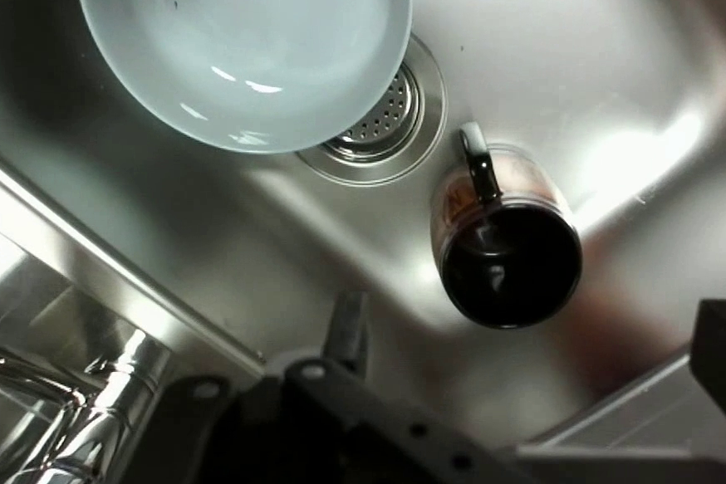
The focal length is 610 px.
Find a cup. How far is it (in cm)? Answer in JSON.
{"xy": [501, 226], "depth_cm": 38.8}
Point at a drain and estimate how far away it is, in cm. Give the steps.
Pixel: (386, 143)
Opposite edges: (336, 180), (440, 74)
Size in pixels = sqrt((440 - 336)^2 + (180 - 74)^2) = 148 px
Actual size: about 10.7 cm
Distance = focal length * actual size / size in pixels = 610 * 10.7 / 148 = 44.1 cm
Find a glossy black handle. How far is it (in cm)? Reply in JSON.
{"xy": [475, 147], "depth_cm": 42.3}
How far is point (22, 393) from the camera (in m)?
0.347
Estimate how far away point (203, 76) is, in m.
0.410
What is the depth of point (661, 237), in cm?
45.9
